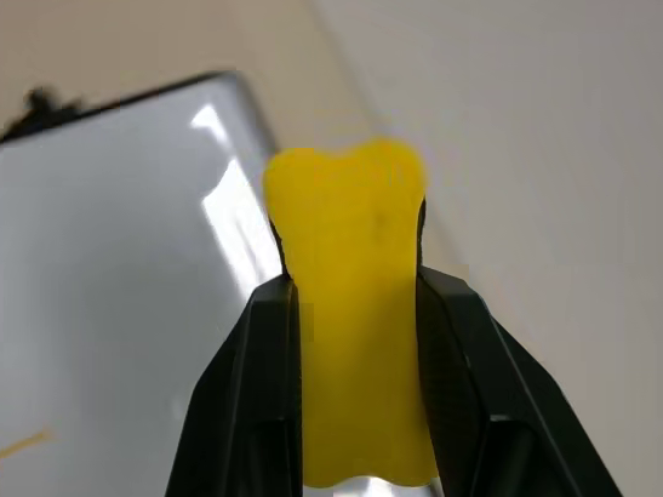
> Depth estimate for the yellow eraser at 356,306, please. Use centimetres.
Looking through the camera, the yellow eraser at 356,306 is about 9.1 cm away.
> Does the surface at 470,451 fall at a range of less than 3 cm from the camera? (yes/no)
no
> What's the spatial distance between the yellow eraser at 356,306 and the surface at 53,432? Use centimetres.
The straight-line distance between the yellow eraser at 356,306 and the surface at 53,432 is 13.8 cm.
